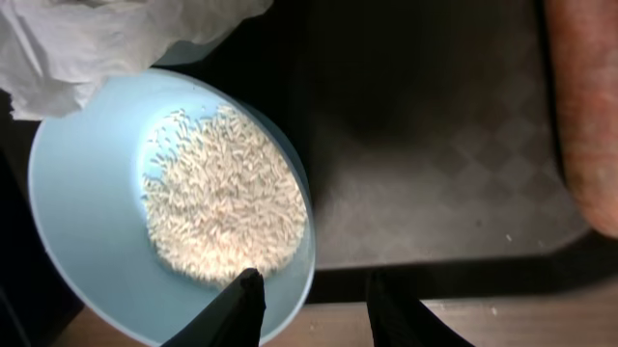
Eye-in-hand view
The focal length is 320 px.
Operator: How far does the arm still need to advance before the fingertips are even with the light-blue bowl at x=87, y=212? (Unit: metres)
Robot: About 0.050 m.
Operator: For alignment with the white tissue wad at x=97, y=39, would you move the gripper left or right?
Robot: Left.
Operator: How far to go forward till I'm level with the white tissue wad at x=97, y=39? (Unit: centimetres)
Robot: About 2.7 cm.
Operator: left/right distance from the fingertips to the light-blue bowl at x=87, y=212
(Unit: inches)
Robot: Left: 4.0 in.
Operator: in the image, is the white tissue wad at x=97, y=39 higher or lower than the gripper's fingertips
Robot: Higher.
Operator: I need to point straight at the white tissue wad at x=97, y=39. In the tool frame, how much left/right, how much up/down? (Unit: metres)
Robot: Left: 0.061 m, up: 0.068 m.
